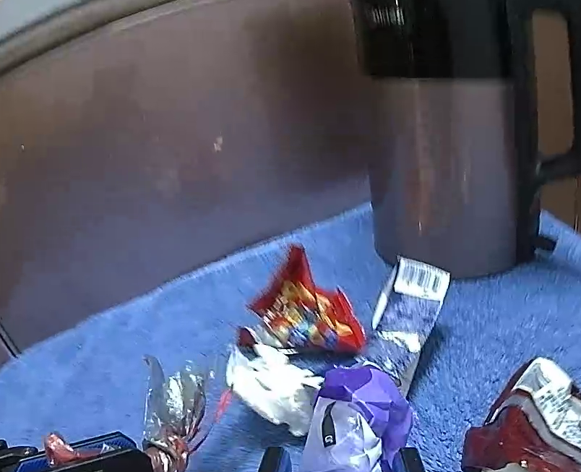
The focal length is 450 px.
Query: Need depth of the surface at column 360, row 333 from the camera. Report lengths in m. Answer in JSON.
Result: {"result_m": 0.294}
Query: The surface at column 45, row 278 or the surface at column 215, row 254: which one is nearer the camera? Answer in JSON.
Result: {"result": "surface at column 45, row 278"}
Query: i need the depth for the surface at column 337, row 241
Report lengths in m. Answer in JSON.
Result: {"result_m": 0.438}
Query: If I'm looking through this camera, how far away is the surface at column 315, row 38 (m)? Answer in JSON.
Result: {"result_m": 0.420}
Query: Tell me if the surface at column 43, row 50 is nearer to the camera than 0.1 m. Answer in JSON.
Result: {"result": false}
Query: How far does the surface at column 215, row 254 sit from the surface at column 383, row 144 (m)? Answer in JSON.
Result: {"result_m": 0.214}
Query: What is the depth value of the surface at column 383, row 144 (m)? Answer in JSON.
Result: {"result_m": 0.343}
